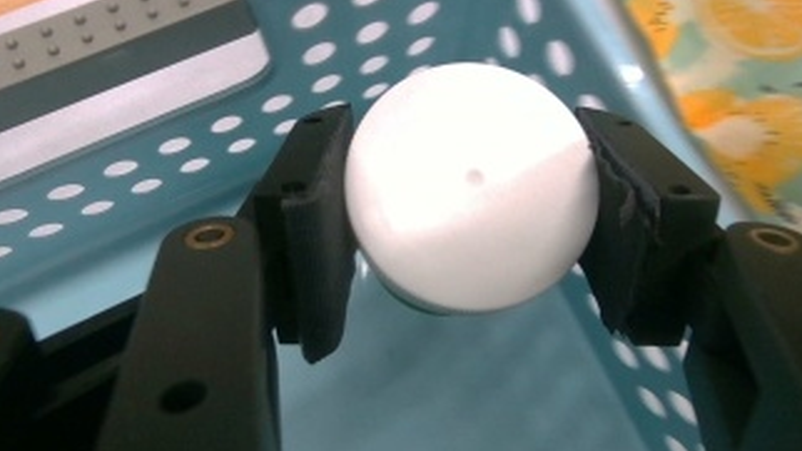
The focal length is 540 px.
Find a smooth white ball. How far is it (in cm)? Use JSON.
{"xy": [471, 178], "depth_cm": 9.3}
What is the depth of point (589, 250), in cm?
10.1
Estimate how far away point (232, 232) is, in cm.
7.9
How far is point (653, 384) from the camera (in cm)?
14.9
